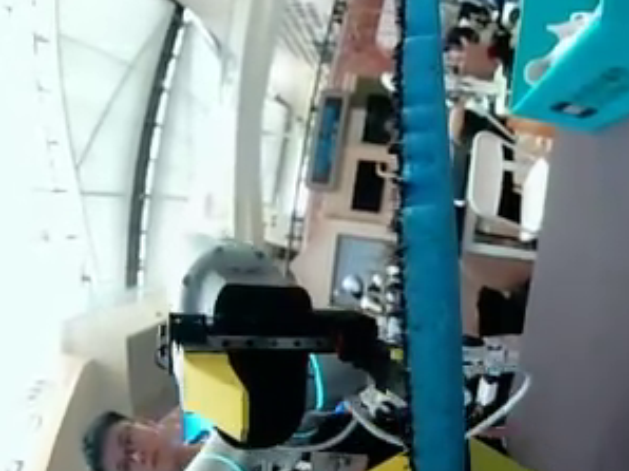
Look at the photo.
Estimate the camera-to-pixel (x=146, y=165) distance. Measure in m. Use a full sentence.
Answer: The estimated depth of pixel (x=146, y=165) from the camera is 7.91 m.
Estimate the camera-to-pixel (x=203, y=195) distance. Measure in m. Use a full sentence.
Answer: The estimated depth of pixel (x=203, y=195) from the camera is 8.18 m.
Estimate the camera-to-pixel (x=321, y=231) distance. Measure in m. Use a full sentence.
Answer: The estimated depth of pixel (x=321, y=231) from the camera is 7.39 m.
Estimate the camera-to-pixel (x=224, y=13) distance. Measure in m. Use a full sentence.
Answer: The estimated depth of pixel (x=224, y=13) from the camera is 7.24 m.
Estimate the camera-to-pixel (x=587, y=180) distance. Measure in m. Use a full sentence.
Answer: The estimated depth of pixel (x=587, y=180) from the camera is 0.60 m.
